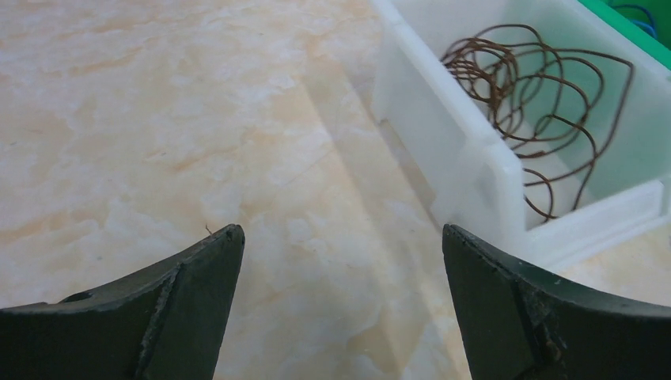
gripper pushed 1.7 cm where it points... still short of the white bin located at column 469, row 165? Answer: Yep
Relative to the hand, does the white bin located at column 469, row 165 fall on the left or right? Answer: Right
